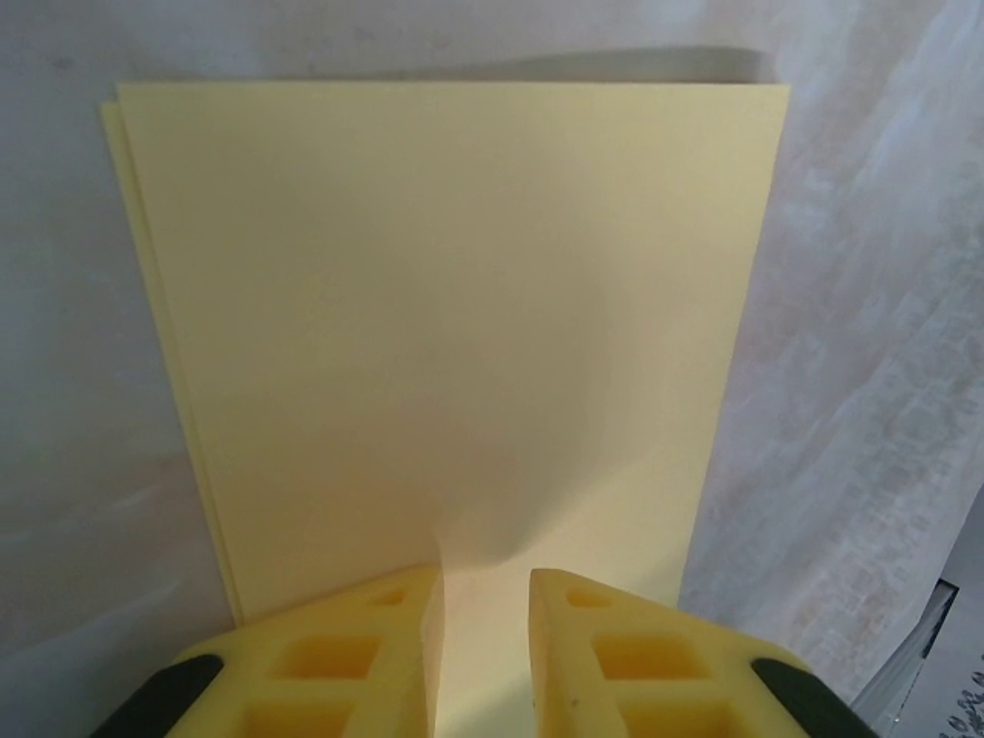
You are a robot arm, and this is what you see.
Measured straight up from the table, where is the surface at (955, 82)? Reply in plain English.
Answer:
It's 0.0 cm up.
